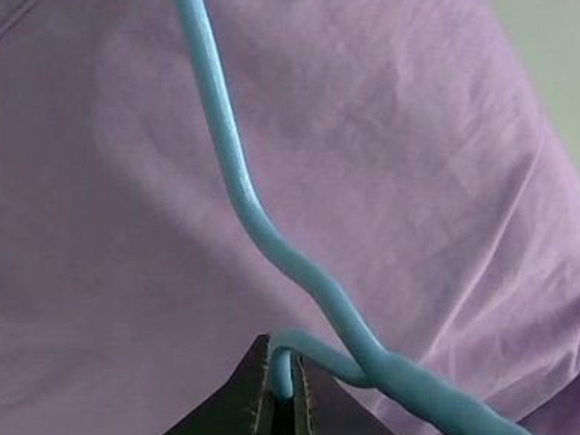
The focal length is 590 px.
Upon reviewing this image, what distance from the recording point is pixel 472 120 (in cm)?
21.0

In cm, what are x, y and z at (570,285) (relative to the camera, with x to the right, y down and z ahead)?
(11.9, 2.9, 24.7)

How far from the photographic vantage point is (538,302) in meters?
0.24

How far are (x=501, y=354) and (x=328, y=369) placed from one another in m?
0.15

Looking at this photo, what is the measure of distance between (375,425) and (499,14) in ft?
2.25

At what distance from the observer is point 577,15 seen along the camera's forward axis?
669mm

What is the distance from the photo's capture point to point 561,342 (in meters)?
0.25

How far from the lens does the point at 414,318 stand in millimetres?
217

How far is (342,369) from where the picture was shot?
116mm

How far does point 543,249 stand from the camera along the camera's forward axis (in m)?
0.23

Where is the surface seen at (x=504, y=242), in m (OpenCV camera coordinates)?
(0.082, 0.010, 0.225)

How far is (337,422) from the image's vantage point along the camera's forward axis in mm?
86

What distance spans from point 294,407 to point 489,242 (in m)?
0.15

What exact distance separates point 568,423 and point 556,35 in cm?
54.7

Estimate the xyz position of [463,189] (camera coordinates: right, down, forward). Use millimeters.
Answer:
(63, -10, 216)

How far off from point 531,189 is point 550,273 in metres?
0.04

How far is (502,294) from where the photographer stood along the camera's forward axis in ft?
0.76

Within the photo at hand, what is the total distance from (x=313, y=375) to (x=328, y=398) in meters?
0.01
